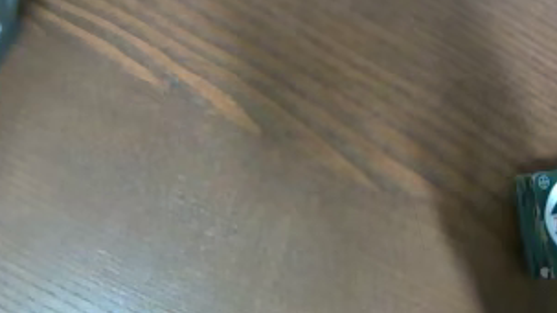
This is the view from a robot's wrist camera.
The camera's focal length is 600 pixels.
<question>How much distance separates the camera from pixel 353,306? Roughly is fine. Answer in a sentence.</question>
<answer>The estimated depth of pixel 353,306 from the camera is 344 mm.</answer>
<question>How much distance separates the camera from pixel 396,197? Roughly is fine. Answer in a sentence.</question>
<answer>The estimated depth of pixel 396,197 from the camera is 356 mm.</answer>
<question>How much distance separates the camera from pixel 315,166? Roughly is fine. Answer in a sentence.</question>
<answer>The estimated depth of pixel 315,166 from the camera is 353 mm.</answer>
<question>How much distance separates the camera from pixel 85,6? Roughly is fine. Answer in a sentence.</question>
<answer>The estimated depth of pixel 85,6 from the camera is 351 mm.</answer>
